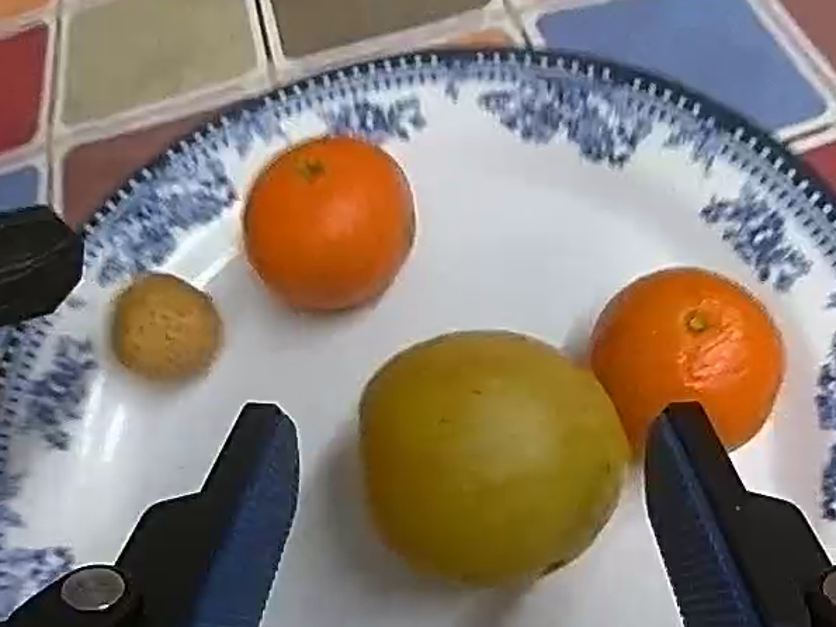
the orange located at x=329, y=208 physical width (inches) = 1.5
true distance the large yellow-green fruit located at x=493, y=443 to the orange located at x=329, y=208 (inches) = 2.8
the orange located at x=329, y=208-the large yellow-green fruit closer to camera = large yellow-green fruit
